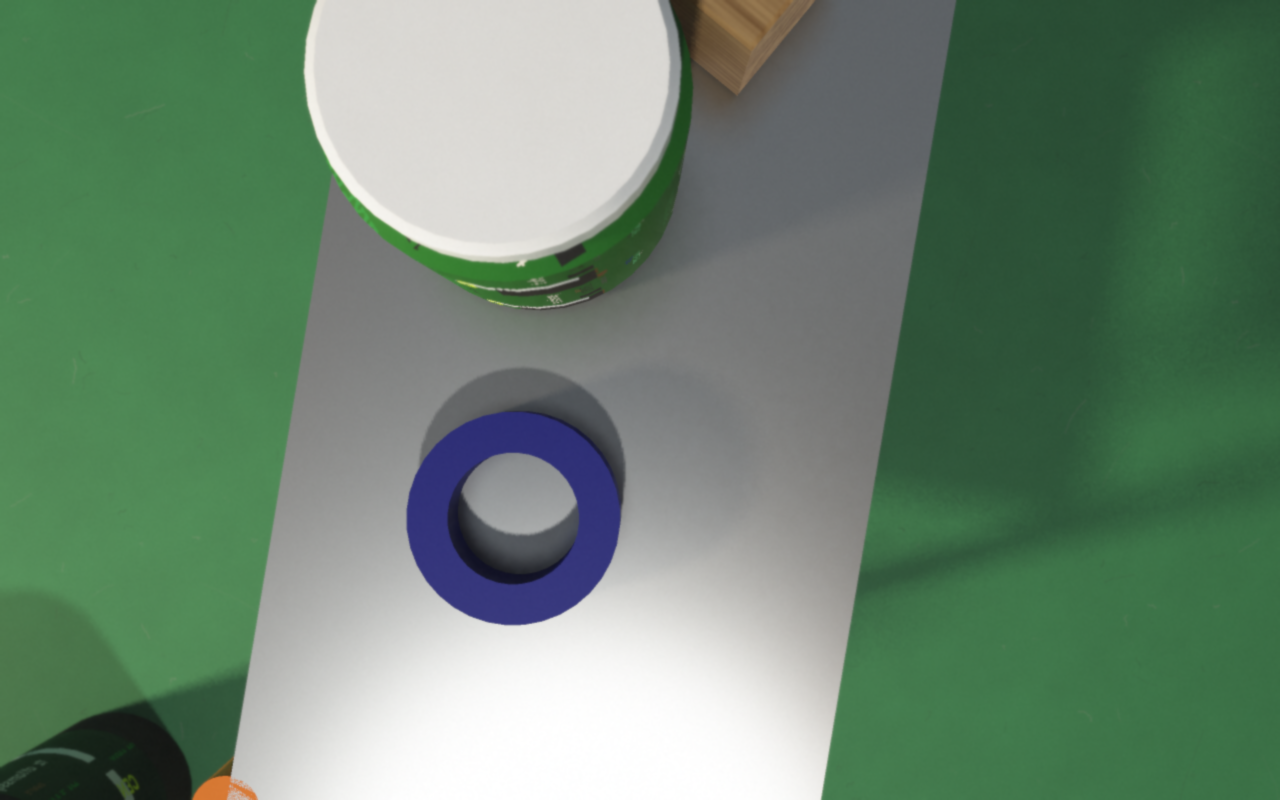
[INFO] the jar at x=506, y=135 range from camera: 23.3 cm
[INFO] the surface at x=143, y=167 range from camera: 77.0 cm
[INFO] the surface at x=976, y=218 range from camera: 77.0 cm
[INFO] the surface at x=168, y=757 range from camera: 75.2 cm
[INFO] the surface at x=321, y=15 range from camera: 23.3 cm
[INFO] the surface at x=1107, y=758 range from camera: 77.2 cm
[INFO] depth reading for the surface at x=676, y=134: 25.1 cm
